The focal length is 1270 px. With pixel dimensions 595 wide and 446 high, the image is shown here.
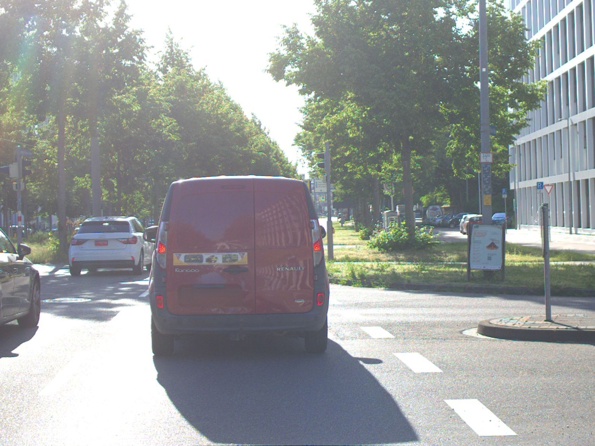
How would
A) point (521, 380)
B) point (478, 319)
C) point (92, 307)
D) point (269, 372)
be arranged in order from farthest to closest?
1. point (92, 307)
2. point (478, 319)
3. point (269, 372)
4. point (521, 380)

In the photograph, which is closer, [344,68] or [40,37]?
[344,68]

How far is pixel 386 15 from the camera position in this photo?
37.5 m

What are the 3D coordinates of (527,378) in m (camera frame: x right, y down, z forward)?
(1.96, 1.31, 10.89)

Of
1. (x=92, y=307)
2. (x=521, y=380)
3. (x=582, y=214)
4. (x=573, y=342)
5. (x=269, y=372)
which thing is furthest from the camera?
(x=582, y=214)

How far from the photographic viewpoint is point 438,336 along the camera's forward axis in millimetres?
14397

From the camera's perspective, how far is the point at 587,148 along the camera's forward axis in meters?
78.5

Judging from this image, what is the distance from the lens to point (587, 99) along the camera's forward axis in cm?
7848

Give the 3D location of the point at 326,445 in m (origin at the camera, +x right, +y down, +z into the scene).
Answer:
(0.19, 1.39, 8.05)

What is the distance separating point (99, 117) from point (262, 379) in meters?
32.3

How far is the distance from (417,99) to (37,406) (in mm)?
28445

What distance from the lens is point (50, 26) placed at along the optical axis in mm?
39244

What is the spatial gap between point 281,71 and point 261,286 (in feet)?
97.9

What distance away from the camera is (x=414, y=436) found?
829cm

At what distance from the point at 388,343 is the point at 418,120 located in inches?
962

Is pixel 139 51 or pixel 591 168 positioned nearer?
pixel 139 51

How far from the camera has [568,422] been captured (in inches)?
344

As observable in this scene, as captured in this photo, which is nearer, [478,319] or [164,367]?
[164,367]

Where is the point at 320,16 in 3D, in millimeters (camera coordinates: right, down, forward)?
(721, -6514, 40433)

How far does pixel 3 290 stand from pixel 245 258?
3.21 metres

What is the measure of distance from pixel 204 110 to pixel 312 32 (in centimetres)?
1997

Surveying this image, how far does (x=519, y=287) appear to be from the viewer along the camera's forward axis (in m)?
23.0

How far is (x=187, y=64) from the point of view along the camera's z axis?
229 ft
